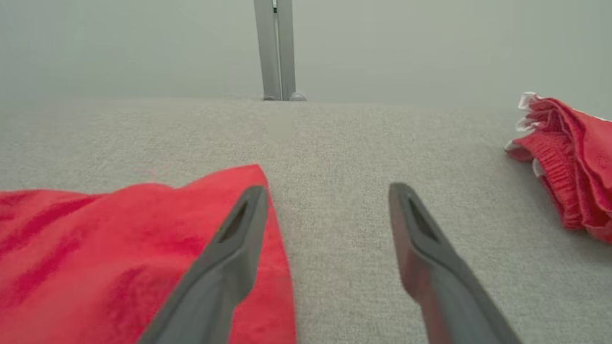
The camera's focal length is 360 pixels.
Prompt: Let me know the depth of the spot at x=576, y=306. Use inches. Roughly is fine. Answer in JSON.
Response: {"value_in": 8}

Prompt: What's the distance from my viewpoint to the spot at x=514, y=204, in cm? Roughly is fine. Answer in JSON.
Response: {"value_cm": 28}

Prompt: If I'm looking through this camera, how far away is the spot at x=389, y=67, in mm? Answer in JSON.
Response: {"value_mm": 689}

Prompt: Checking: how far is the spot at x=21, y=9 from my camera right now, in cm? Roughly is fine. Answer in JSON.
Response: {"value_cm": 66}

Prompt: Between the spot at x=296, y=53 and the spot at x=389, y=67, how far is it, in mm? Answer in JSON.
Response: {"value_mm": 185}

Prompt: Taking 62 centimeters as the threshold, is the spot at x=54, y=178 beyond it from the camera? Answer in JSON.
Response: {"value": false}

